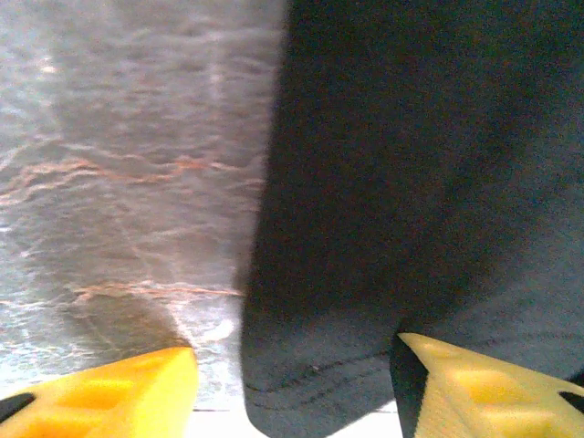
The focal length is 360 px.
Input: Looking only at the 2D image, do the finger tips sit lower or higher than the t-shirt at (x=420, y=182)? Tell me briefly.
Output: The finger tips are lower in the 2D image.
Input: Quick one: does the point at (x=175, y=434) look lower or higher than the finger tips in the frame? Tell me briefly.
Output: The point at (x=175, y=434) is lower in the frame.
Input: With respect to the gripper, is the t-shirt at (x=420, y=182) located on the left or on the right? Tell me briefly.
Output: Confirmed: right.
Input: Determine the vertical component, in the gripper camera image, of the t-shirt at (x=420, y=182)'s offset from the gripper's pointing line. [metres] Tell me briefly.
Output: Around 0.049 meters up, I think.
